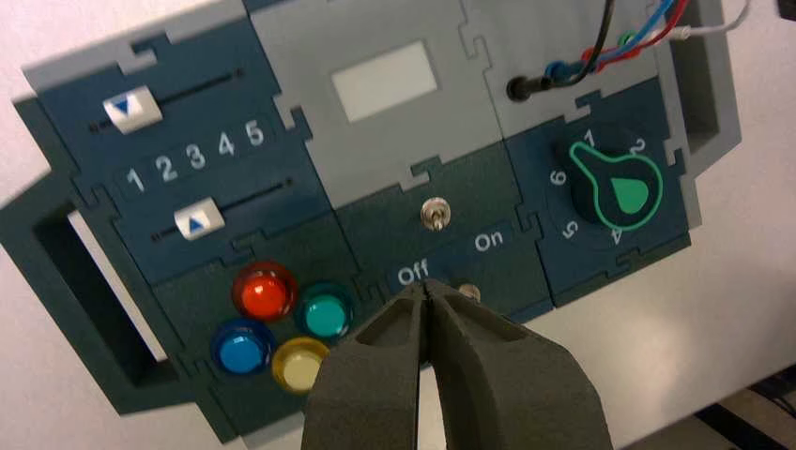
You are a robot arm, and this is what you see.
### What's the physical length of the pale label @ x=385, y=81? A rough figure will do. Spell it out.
Five centimetres

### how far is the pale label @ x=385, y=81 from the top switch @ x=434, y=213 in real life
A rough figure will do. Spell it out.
Seven centimetres

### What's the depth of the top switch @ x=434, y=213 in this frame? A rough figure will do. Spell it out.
Twenty-two centimetres

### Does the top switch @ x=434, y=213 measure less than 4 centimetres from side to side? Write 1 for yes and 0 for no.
1

